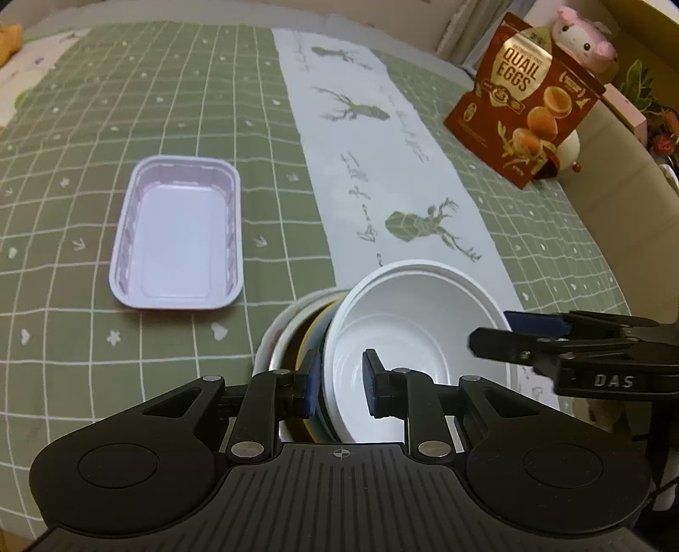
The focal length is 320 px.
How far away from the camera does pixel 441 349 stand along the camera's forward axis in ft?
0.753

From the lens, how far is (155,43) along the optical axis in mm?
467

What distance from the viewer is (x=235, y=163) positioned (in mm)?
364

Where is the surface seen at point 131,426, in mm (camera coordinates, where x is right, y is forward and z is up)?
(-50, 59, -35)

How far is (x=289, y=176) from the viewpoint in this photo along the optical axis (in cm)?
38.7

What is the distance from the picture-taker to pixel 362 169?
1.471ft

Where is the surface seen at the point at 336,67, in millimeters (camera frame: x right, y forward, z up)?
(-6, 622, 498)

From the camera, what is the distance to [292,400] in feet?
0.315

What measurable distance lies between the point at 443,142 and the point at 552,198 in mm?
405

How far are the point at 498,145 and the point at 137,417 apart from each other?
76.8 centimetres

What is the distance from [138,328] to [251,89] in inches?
17.32

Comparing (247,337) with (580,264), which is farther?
(580,264)

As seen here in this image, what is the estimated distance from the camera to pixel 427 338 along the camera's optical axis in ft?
0.753

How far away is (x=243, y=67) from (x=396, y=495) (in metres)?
0.677

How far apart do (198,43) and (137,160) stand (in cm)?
43.7

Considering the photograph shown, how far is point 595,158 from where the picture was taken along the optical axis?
2.246 ft

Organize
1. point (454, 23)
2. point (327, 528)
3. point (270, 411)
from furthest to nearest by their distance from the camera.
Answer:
1. point (454, 23)
2. point (270, 411)
3. point (327, 528)

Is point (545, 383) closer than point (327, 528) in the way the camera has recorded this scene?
No

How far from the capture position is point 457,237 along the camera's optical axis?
17.67 inches

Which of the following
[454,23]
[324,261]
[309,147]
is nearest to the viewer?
[324,261]

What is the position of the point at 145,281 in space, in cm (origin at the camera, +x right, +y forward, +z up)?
(-17.7, 25.4, 0.0)

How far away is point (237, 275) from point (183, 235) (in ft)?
0.284

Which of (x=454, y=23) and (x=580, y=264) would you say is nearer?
(x=580, y=264)
